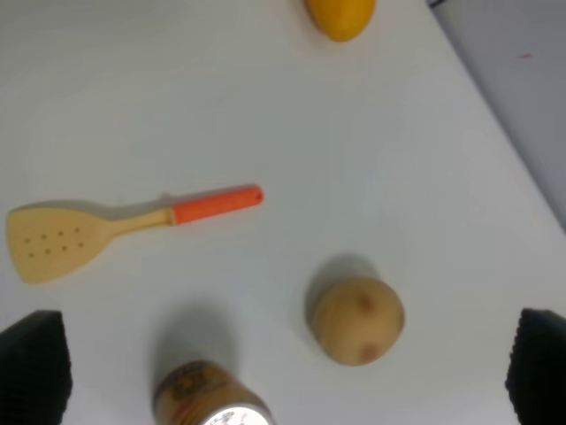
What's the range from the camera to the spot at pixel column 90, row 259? The depth is 0.360 m.
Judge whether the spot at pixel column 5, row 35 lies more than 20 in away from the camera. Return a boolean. False
